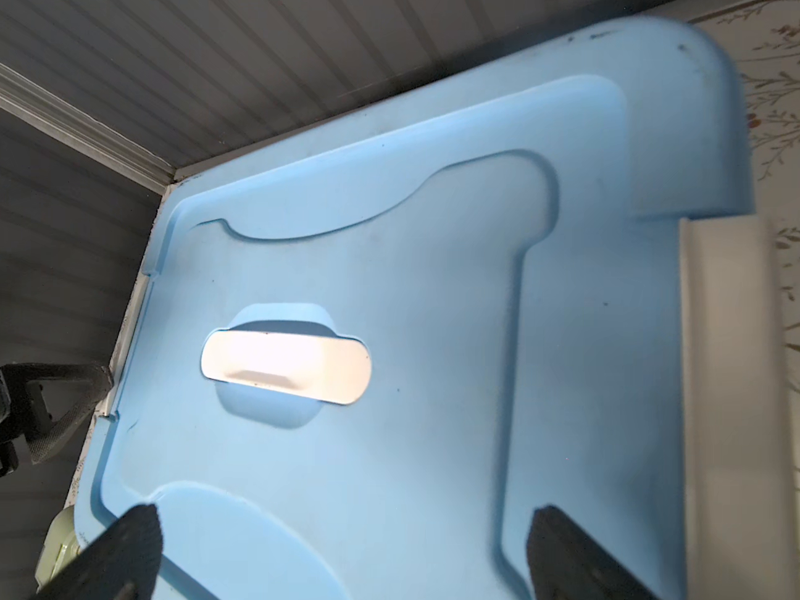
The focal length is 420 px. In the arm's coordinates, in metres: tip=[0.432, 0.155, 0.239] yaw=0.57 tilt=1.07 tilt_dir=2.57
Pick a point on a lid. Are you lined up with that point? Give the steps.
Lid: pixel (455, 231)
Where the gripper would land if lowered straight down: (431, 523)
Offset right in the picture ≈ 0.021 m
Offset up in the picture ≈ 0.089 m
Picture right, in the arm's axes = (cos(yaw), sin(yaw)) = (cos(0.57), sin(0.57)) = (0.842, 0.540)
Picture up, in the arm's axes = (-sin(yaw), cos(yaw)) = (-0.540, 0.842)
Move = offset right × picture right + offset up × picture up = 0.021 × (0.842, 0.540) + 0.089 × (-0.540, 0.842) = (-0.030, 0.086) m
New position = tip + move = (0.432, 0.155) + (-0.030, 0.086) = (0.402, 0.241) m
Distance to move = √((-0.030)² + 0.086²) = 0.091 m
Lined up (within 0.02 m)? 0.091 ≥ 0.02, so no
